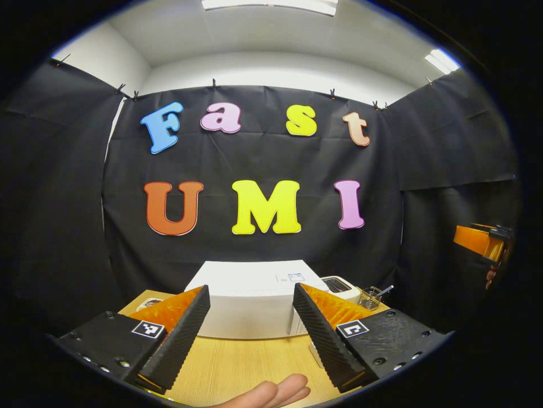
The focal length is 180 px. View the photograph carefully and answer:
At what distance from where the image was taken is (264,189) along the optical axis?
879mm

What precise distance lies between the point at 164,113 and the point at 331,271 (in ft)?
4.49

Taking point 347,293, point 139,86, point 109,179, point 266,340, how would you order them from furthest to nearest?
point 139,86, point 109,179, point 347,293, point 266,340

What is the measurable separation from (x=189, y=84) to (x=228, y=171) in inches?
31.30

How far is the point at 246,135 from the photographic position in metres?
0.89

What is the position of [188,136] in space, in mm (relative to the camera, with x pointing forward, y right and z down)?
(822, -432, -407)

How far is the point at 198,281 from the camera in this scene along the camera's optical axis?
0.45m

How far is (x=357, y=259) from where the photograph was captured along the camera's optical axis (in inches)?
34.64

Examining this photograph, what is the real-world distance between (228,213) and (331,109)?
0.98 m

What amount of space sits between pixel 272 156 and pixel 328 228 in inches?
19.71

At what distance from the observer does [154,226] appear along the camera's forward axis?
0.72m

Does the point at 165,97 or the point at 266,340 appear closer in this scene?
the point at 266,340

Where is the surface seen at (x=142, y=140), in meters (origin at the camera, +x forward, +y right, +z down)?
(0.740, -0.684, -0.396)

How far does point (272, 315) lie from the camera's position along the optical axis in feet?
1.30

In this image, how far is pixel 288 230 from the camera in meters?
0.86

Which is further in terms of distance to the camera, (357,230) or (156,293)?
(357,230)

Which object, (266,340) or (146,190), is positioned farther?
(146,190)

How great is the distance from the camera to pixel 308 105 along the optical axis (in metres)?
0.97

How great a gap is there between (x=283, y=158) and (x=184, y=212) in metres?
0.58

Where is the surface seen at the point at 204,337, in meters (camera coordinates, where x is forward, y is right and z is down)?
(0.386, -0.194, 0.473)

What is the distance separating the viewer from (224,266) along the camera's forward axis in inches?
24.24

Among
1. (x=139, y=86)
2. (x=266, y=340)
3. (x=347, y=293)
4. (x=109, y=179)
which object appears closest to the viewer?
(x=266, y=340)

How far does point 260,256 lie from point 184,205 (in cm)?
45.4
